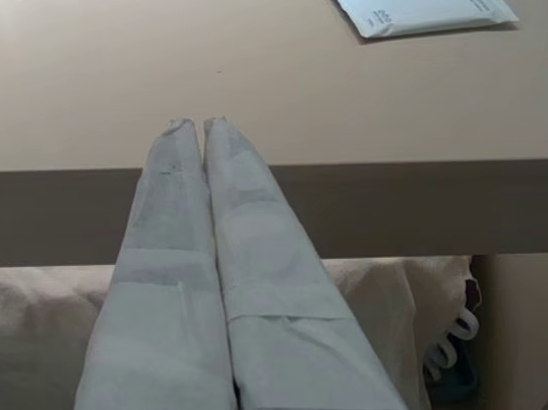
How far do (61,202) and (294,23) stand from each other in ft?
0.763

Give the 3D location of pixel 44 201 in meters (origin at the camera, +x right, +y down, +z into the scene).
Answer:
(-0.143, -0.002, 0.393)

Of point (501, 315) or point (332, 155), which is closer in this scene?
point (332, 155)

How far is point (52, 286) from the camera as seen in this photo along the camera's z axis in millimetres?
697

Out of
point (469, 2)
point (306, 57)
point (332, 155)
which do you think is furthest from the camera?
point (469, 2)

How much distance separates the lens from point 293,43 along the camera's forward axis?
0.496 m

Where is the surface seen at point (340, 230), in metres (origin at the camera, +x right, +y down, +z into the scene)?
(0.040, 0.017, 0.455)

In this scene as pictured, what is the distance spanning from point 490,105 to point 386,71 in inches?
2.75

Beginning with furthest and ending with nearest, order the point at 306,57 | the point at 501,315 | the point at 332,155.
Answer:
the point at 501,315 > the point at 306,57 > the point at 332,155

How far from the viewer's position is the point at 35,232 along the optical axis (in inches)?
16.21

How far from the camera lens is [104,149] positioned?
0.394m

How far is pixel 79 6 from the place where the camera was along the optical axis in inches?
19.81

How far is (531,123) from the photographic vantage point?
45.9 centimetres

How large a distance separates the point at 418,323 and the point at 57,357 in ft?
1.315

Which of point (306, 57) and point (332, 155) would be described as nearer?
point (332, 155)

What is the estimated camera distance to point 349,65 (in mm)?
482

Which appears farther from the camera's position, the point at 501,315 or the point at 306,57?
the point at 501,315

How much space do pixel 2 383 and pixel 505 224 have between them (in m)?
0.558

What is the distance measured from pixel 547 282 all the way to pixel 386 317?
15.5 cm

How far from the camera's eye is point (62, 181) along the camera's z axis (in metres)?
0.384

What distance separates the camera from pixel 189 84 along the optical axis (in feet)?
1.471

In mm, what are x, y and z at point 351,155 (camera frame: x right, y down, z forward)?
(44, -31, 418)

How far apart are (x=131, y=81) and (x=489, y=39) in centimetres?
26.9
